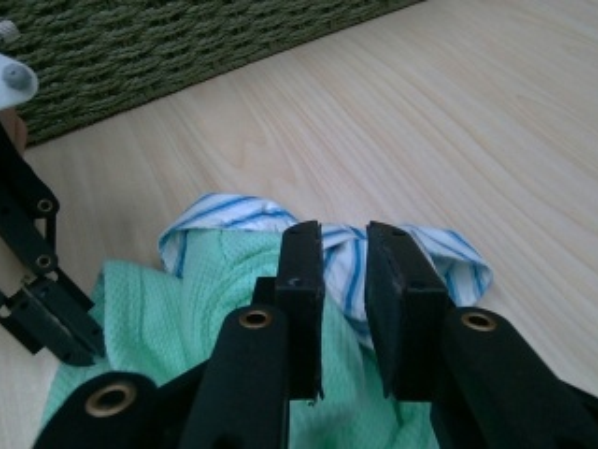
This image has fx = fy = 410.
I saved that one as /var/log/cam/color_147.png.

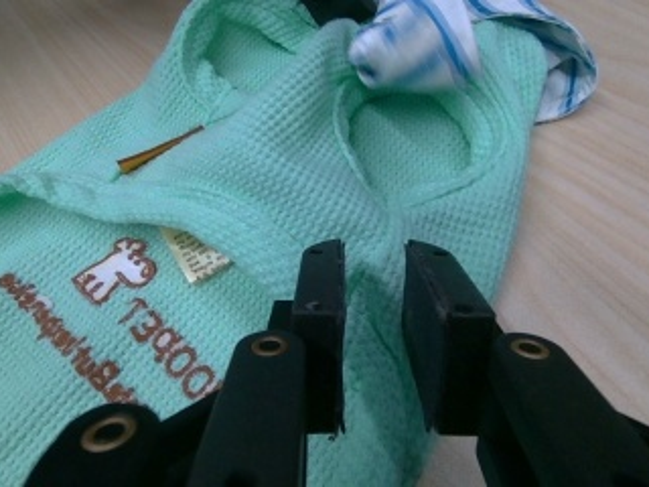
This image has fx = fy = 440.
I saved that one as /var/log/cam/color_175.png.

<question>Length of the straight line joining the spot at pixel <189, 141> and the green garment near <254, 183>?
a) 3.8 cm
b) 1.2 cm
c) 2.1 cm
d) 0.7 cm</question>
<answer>a</answer>
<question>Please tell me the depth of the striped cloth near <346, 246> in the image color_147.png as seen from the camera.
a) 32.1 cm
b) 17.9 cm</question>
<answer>b</answer>
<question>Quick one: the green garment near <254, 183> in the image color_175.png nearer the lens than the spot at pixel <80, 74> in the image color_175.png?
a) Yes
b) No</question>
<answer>a</answer>
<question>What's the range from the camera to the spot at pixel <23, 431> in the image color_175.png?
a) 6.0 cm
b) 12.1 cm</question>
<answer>b</answer>
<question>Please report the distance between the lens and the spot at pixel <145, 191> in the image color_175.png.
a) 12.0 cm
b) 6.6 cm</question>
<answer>a</answer>
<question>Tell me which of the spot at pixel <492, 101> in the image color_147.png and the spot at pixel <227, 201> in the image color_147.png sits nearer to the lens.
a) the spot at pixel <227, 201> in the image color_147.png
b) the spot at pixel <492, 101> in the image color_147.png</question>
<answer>a</answer>
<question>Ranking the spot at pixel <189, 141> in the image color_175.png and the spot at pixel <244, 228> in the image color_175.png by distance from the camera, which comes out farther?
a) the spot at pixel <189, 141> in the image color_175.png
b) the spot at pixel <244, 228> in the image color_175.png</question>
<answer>a</answer>
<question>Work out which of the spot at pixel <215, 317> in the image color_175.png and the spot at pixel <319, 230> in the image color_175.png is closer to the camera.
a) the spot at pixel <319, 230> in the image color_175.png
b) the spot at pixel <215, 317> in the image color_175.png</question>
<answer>a</answer>
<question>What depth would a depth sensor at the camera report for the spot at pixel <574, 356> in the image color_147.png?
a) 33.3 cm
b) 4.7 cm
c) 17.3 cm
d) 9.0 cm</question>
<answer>c</answer>
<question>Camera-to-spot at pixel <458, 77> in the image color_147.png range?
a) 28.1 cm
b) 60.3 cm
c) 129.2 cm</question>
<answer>a</answer>
